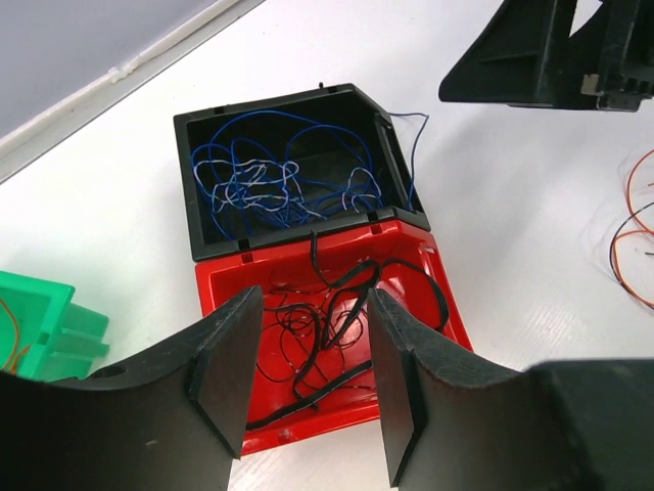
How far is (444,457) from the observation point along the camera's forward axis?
0.060m

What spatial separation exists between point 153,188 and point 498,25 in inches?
11.77

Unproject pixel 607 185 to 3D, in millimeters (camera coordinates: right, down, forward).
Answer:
(267, -63, 380)

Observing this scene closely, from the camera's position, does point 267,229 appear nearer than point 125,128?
Yes

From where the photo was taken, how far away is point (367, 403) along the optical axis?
0.241 m

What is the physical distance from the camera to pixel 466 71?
0.784 ft

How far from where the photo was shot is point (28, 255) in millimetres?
338

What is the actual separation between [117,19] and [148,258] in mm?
240

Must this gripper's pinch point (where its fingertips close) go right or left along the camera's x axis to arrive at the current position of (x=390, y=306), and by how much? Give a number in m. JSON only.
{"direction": "right", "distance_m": 0.024}

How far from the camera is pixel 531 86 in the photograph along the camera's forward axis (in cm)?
20.3

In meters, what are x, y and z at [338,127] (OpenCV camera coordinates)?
(0.008, -0.106, 0.342)

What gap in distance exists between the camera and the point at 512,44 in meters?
0.213

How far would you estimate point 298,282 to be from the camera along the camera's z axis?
307mm

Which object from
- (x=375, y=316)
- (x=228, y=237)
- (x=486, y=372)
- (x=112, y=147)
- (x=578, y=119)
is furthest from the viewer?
(x=578, y=119)

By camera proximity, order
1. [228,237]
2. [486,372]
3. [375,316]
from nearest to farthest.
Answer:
1. [486,372]
2. [375,316]
3. [228,237]

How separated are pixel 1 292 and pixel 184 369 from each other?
0.850ft

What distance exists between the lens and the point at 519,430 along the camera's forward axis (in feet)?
0.127

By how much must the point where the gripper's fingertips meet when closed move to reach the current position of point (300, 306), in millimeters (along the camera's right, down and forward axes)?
(-16, 26, 157)

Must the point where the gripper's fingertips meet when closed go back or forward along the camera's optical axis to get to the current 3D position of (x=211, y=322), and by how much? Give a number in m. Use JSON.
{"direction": "back", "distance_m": 0.044}

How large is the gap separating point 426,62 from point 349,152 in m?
0.145

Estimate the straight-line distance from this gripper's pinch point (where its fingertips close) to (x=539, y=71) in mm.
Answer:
158

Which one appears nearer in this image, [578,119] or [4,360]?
[4,360]

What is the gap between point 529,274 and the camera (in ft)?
1.143

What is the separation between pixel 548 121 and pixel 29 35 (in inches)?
19.20

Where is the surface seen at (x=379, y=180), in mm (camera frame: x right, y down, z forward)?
(43, -62, 349)

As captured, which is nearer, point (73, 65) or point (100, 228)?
point (100, 228)

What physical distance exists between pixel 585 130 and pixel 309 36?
11.93 inches
